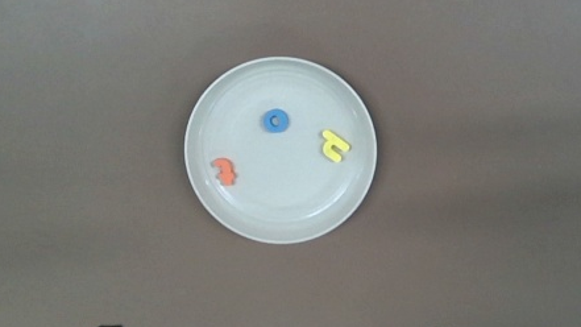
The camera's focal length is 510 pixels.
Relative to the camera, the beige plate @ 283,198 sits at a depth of 0.56 metres.
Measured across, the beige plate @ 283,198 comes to 0.20 metres.
